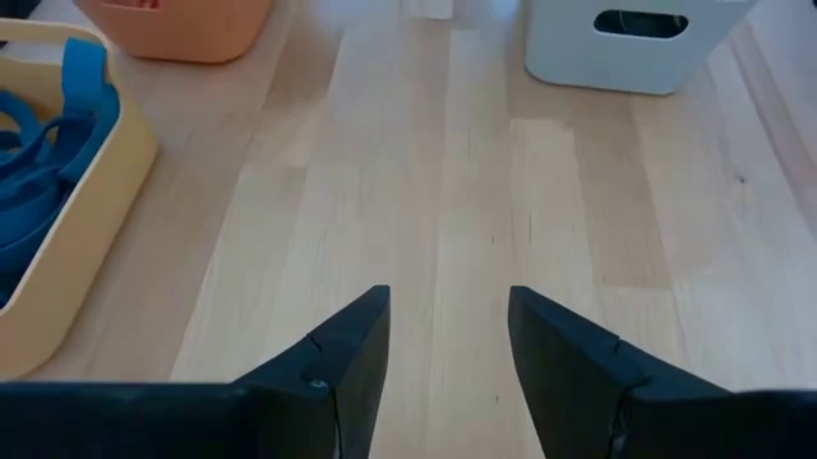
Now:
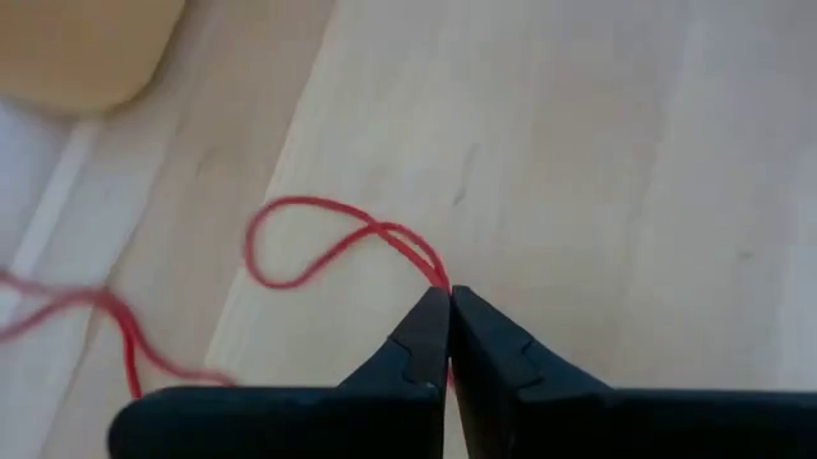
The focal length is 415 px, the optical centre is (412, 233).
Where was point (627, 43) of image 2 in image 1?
[402, 269]
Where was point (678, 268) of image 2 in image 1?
[454, 418]
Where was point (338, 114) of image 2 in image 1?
[211, 349]
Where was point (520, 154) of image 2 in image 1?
hidden
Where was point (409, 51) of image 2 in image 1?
[260, 295]
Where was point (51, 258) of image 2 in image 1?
out of view
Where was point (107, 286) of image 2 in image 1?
out of view
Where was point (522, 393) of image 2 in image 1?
on the gripper
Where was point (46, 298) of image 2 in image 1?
out of view
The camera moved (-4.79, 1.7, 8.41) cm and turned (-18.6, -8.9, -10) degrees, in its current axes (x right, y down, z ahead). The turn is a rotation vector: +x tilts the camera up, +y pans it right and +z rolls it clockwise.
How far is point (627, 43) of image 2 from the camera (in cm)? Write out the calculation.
Match in image 1: (402, 269)
Lens distortion: small
Corrected for the turn = (402, 269) rotated by (18.6, 8.9, 10) degrees = (473, 136)
Shift in x = 473 - 627 = -154 px
Pixels from centre = 473 - 412 = 61 px
Depth = (focal length * move right - pixels from centre * move ahead) / shift = (415 * (-4.79) - 61 * 8.41) / (-154) = (-1987.85 - 513.01) / (-154) = -2500.86 / (-154) = 16.2 cm
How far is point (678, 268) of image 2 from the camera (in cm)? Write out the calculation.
Match in image 1: (454, 418)
Lens distortion: small
Corrected for the turn = (454, 418) rotated by (18.6, 8.9, 10) degrees = (495, 285)
Shift in x = 495 - 678 = -183 px
Pixels from centre = 495 - 412 = 83 px
Depth = (focal length * move right - pixels from centre * move ahead) / shift = (415 * (-4.79) - 83 * 8.41) / (-183) = (-1987.85 - 698.03) / (-183) = -2685.88 / (-183) = 14.7 cm
